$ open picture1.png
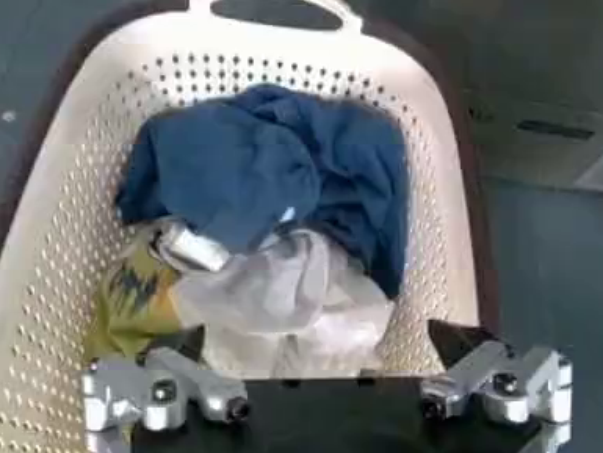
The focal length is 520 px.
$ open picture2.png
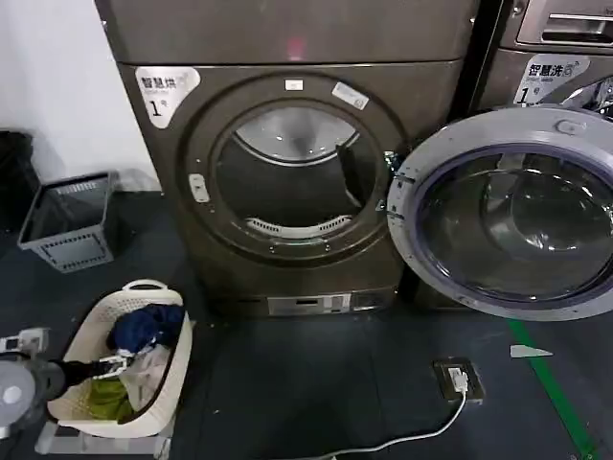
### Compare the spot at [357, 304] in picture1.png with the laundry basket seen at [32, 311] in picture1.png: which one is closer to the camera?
The laundry basket seen at [32, 311] in picture1.png.

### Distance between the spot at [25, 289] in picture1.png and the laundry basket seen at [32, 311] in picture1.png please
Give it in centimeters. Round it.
2 cm.

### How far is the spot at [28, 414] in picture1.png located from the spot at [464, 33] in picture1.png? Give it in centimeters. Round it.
46 cm.

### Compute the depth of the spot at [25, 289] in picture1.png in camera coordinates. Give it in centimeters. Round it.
33 cm.

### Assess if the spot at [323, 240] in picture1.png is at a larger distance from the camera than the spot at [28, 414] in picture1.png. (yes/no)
Yes.

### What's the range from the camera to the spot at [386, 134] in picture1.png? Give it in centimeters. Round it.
44 cm.

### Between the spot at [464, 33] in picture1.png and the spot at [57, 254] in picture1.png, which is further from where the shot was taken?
The spot at [464, 33] in picture1.png.

